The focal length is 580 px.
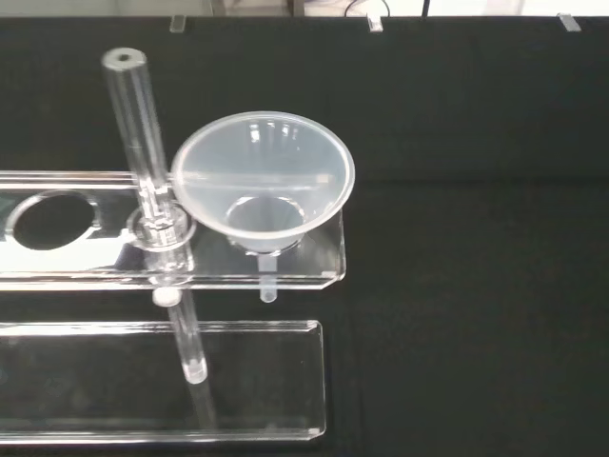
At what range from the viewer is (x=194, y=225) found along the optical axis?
1.029 ft

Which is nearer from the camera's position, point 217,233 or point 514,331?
point 217,233

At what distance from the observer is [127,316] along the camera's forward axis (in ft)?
1.608

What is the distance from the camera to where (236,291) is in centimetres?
51.2

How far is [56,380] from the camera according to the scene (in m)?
0.449

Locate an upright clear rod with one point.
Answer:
[144, 162]

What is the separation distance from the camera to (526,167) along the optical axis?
63.7 centimetres

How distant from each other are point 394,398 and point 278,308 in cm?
12.2

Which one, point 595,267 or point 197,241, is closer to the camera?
point 197,241

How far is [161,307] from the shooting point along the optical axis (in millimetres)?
498

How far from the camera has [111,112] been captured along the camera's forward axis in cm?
66.9

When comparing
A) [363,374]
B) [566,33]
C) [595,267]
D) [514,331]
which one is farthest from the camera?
[566,33]

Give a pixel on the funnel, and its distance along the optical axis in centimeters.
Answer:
[262,182], 32.8 centimeters

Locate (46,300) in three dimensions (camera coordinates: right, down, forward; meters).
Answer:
(-0.222, 0.060, 0.498)

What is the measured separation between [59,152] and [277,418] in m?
0.376

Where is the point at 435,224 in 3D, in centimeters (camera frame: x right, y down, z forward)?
(12.7, -0.5, 57.5)

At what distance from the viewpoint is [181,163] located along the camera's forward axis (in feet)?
0.951

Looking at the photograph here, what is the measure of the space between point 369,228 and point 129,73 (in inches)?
14.09
